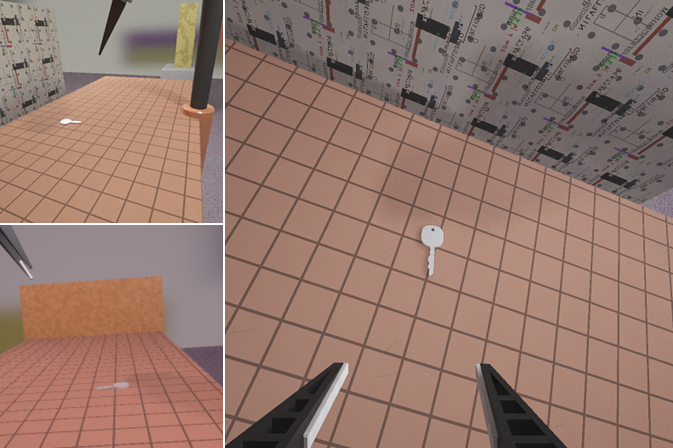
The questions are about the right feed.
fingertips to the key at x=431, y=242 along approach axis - 242 mm
